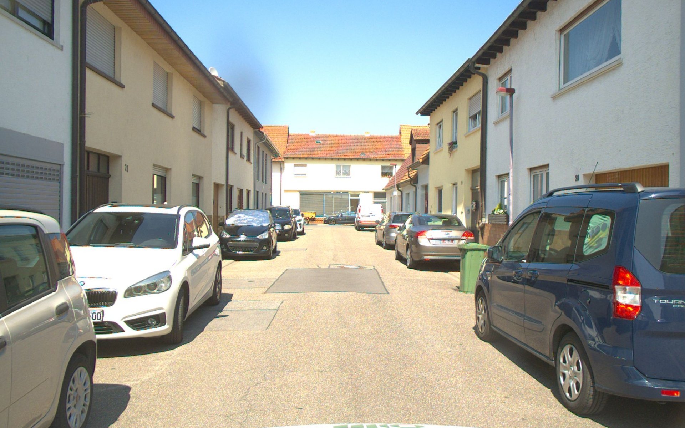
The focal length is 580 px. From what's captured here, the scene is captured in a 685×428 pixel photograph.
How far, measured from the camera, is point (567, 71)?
1283cm

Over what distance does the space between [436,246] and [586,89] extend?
17.2 feet

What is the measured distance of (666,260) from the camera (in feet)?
12.9

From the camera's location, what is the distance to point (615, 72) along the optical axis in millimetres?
10144

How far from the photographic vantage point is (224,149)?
84.3 feet

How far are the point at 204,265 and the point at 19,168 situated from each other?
478cm

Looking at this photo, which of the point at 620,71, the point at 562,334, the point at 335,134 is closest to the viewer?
the point at 562,334

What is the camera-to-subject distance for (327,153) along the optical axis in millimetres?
59958

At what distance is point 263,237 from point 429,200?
515 inches

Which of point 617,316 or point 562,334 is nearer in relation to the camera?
point 617,316

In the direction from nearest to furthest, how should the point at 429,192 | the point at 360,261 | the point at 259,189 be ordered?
the point at 360,261, the point at 429,192, the point at 259,189

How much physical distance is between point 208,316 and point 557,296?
5232 mm

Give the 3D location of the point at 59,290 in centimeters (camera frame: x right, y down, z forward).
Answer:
(-184, 48, 367)

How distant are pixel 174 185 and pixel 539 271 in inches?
556

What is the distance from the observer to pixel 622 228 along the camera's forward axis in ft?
13.8

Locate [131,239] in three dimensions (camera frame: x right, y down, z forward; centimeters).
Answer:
(-313, 41, 834)

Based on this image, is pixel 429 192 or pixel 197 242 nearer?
pixel 197 242

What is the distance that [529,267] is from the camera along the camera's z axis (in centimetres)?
567

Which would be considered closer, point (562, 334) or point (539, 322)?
point (562, 334)

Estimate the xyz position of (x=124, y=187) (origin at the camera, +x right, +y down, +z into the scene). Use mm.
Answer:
(-5136, -506, 13210)

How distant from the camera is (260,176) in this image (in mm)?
39424

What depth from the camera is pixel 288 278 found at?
12759 millimetres

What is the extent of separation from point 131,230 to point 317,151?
172 ft
